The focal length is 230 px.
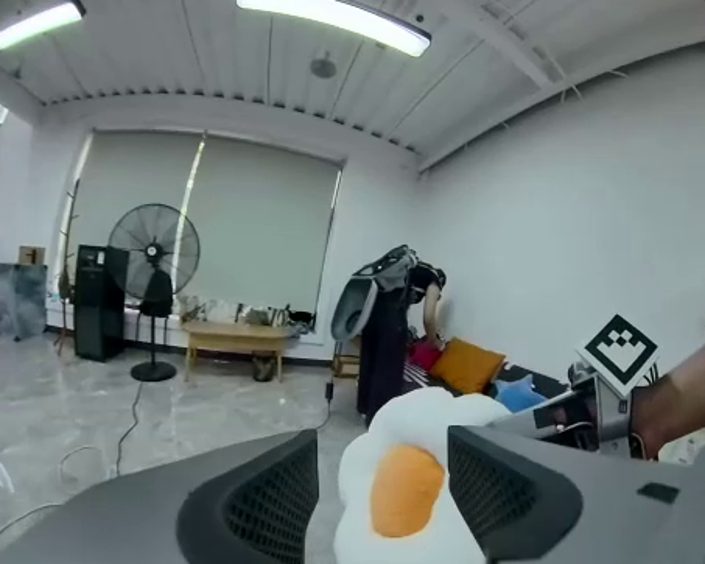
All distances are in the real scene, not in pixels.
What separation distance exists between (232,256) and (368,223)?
157.5 cm

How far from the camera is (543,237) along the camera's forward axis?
127.9cm

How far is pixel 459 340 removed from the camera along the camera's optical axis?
1.708 meters

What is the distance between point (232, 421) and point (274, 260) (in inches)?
69.17

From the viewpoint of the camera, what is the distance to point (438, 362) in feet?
5.575

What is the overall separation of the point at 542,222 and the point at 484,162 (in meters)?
0.958

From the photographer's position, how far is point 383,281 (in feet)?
4.744

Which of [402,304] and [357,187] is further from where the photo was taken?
[357,187]

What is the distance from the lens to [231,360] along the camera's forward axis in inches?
91.03

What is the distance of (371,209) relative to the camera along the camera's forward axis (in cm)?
280.4

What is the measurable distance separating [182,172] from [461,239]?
3.085m

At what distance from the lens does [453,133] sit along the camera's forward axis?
2221mm

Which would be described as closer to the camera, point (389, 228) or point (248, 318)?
point (248, 318)

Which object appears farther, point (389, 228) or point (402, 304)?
point (389, 228)

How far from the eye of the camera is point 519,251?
1457 mm

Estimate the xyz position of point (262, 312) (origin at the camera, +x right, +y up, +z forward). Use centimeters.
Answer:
(-98.6, -31.4, 249.5)

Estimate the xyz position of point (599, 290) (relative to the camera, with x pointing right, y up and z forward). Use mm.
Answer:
(1324, 5, 874)
